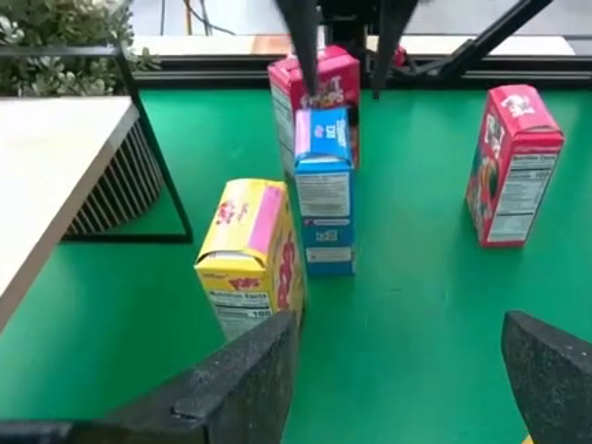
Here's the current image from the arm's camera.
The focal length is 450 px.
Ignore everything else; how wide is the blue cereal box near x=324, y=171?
3.8 centimetres
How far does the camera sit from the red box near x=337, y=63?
39.6 centimetres
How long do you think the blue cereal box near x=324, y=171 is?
13.4 centimetres
